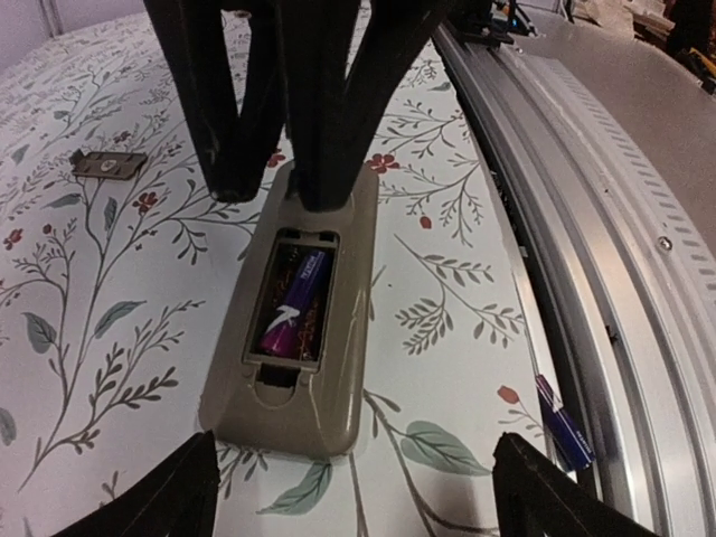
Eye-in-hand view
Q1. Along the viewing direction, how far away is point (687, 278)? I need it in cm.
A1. 15.6

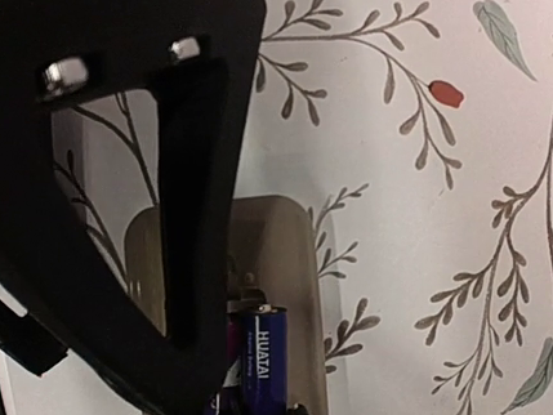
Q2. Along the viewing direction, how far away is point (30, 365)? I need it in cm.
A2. 9.8

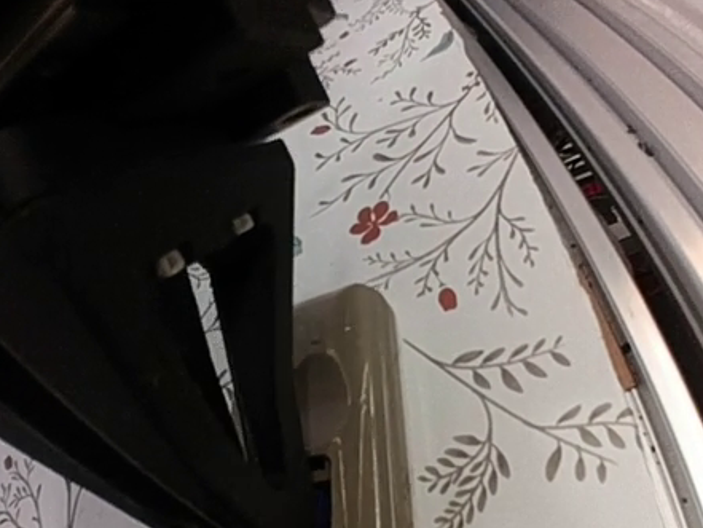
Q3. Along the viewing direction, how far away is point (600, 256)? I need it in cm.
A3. 15.0

